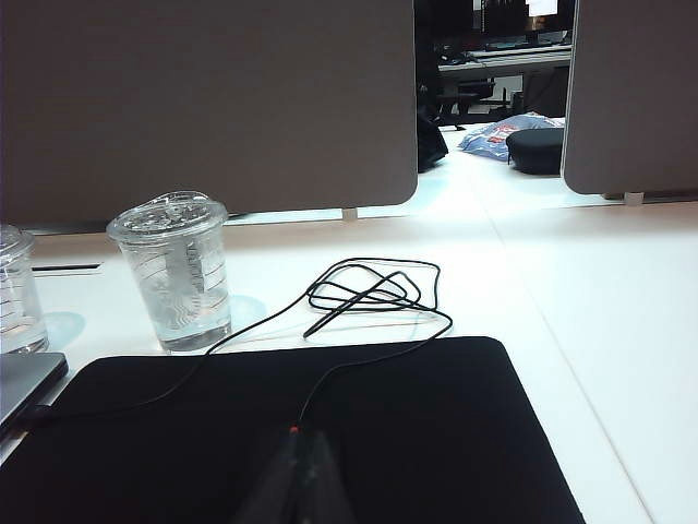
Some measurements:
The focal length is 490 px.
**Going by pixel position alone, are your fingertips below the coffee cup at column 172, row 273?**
yes

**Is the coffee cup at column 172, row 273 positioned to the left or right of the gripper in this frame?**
left

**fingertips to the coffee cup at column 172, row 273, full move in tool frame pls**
left 144 mm / down 136 mm / forward 271 mm

